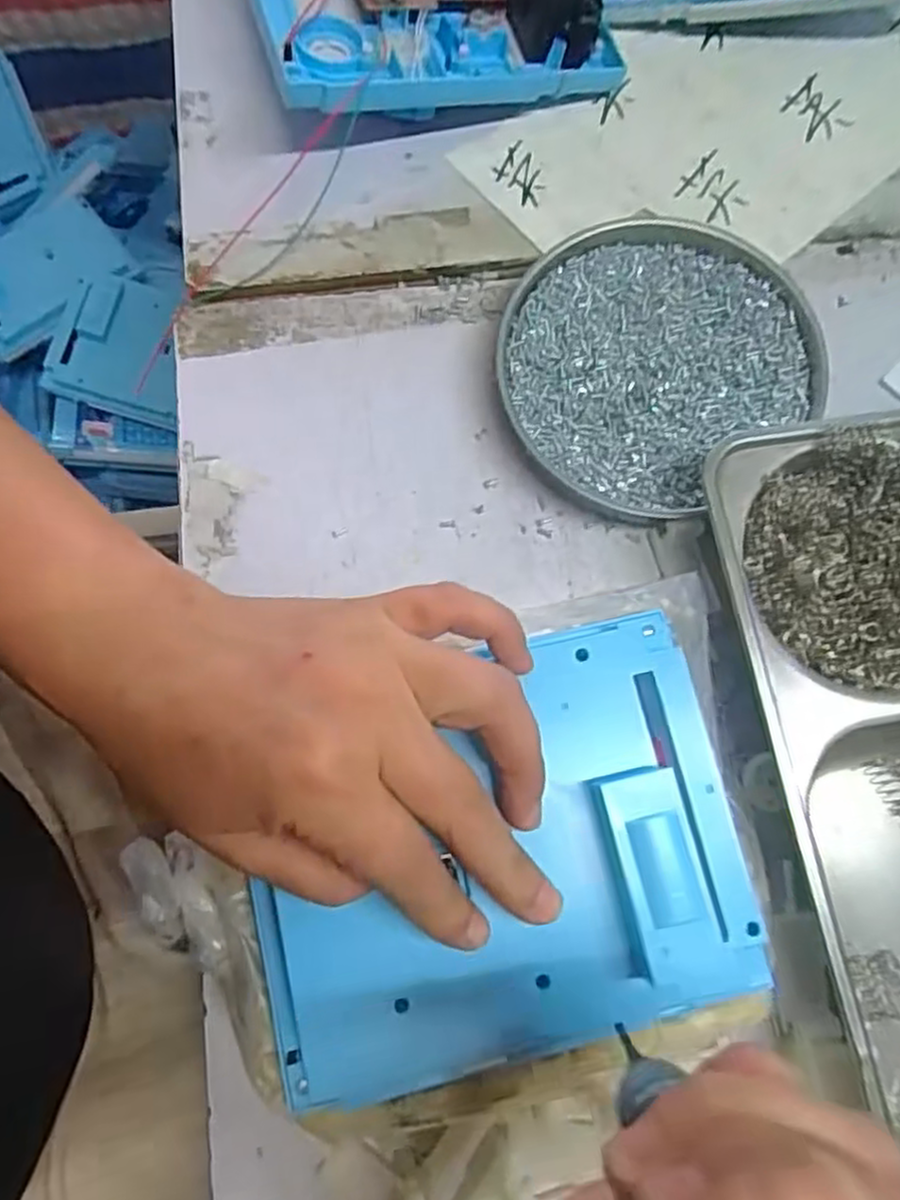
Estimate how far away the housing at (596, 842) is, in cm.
23.9
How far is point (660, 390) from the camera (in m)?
0.320
